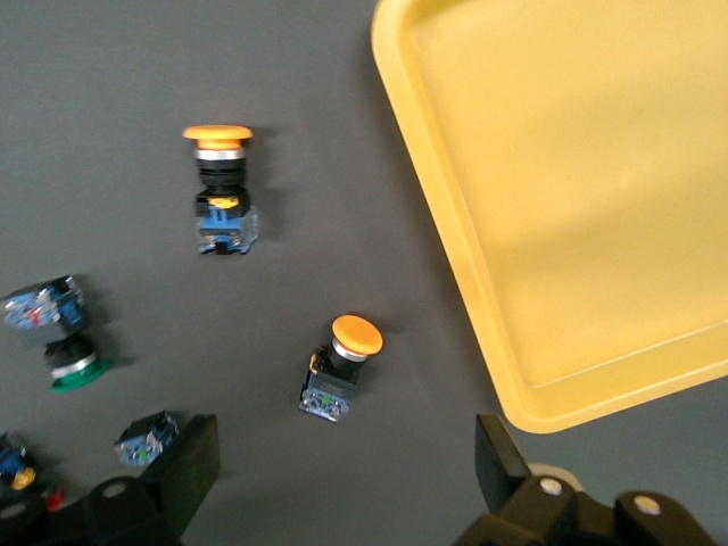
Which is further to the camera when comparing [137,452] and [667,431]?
[667,431]

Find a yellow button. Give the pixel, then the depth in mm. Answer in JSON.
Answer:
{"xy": [340, 364], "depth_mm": 321}

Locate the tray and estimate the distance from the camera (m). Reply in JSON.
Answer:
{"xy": [570, 205], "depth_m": 0.305}

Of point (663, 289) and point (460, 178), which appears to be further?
point (663, 289)

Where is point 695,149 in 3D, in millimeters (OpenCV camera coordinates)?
(220, -84, 292)

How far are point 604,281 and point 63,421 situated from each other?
0.45 metres

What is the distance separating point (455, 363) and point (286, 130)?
0.22 metres

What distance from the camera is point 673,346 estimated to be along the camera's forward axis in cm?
34.6

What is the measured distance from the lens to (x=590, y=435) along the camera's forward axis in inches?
15.31

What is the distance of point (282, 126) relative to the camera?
0.28 metres

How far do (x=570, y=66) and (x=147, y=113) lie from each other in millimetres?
268

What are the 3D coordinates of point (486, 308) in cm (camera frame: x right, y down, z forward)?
(8.1, 2.3, 30.0)

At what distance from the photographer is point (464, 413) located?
37.5 centimetres

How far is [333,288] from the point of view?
32.9cm

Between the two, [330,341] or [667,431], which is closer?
[330,341]

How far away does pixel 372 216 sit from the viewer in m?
0.31

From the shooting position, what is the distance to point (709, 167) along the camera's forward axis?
29.7cm

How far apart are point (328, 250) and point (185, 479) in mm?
208

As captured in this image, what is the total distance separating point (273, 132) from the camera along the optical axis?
0.937 ft
